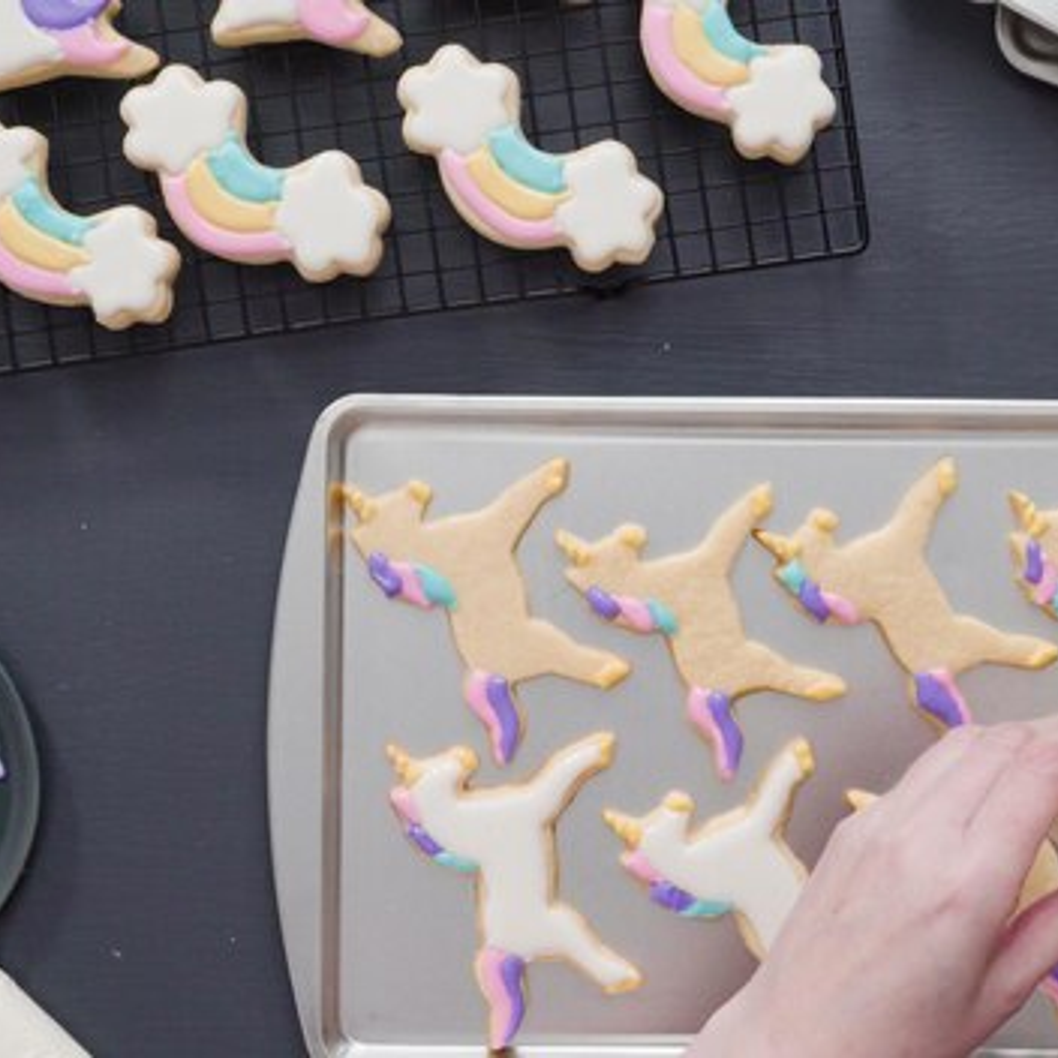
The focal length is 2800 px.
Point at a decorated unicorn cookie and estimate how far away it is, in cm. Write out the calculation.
Location: (476, 590)
Edges: (401, 488), (599, 686)
Apparent size = √((599 - 401)² + (686 - 488)²) = 280 px
Real size ≈ 10.6 cm
Depth = focal length · real size / apparent size = 2800 · 10.6 / 280 = 106.0 cm
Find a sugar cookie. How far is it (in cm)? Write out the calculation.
Location: (900, 596)
Edges: (807, 518), (1044, 665)
Apparent size = √((1044 - 807)² + (665 - 518)²) = 279 px
Real size ≈ 10.6 cm
Depth = focal length · real size / apparent size = 2800 · 10.6 / 279 = 106.4 cm
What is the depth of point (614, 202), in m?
1.043
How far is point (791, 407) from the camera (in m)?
1.059
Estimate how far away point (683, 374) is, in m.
1.074
